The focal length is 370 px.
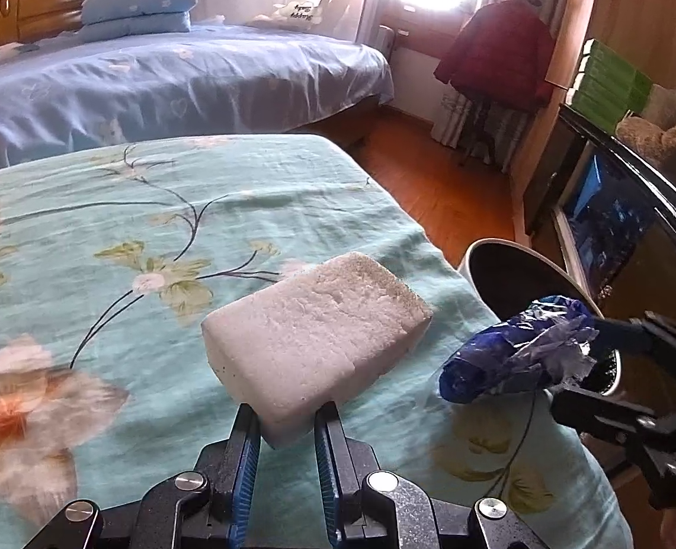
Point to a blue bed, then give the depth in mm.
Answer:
(159, 86), 476 mm

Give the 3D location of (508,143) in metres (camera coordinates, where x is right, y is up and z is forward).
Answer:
(1.114, 0.863, 2.085)

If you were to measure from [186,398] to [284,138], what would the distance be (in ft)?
1.034

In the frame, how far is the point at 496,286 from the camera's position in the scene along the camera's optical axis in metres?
0.386

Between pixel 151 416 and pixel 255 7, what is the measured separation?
88.69 inches

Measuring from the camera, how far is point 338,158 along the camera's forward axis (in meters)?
0.366

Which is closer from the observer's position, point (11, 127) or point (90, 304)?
point (90, 304)

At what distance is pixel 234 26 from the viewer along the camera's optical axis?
1577 mm

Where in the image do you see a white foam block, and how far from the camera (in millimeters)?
(313,341), 117 millimeters

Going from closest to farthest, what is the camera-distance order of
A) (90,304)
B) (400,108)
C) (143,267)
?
(90,304) → (143,267) → (400,108)

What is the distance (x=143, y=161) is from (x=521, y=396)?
1.133ft

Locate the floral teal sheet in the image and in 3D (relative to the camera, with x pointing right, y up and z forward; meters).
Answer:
(64, 264), at (-0.167, 0.012, 0.181)

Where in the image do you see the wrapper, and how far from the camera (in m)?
(515, 359), 0.152 m

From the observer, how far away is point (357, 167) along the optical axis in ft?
1.177

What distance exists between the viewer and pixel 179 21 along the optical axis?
1259 millimetres

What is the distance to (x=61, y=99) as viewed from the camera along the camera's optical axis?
34.1 centimetres

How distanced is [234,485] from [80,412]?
0.326 ft

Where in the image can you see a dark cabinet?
(657,240)

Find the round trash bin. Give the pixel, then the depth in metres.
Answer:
[497, 270], 0.378 metres

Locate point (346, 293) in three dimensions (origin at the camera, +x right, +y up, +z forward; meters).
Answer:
(0.003, -0.007, 0.137)

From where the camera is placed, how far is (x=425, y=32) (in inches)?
79.93

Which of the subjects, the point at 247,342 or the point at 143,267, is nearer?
the point at 247,342

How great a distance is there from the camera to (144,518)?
2.11 inches
